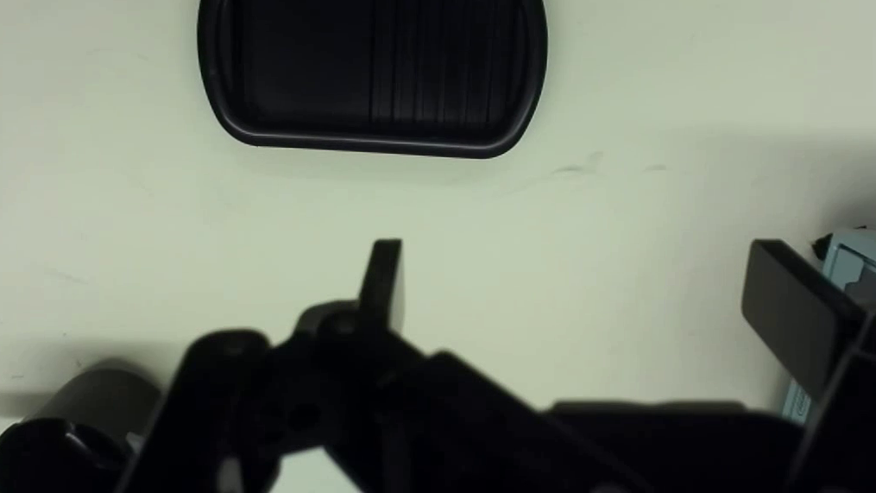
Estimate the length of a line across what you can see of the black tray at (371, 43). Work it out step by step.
Actual span ≈ 25.7 cm
Opposite edges: (197, 35), (546, 56)
Span in pixels = √((546 − 197)² + (56 − 35)²) = 350 px
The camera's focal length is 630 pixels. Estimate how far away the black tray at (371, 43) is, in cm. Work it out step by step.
Distance from the camera = focal length × actual span ÷ span in pixels = 630 × 25.7 ÷ 350 = 46.3 cm
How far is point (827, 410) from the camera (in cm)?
8.7
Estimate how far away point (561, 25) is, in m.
0.49
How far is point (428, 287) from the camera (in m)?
0.54
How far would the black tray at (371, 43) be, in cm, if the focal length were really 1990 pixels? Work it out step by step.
Distance from the camera = focal length × actual span ÷ span in pixels = 1990 × 25.7 ÷ 350 = 146.1 cm
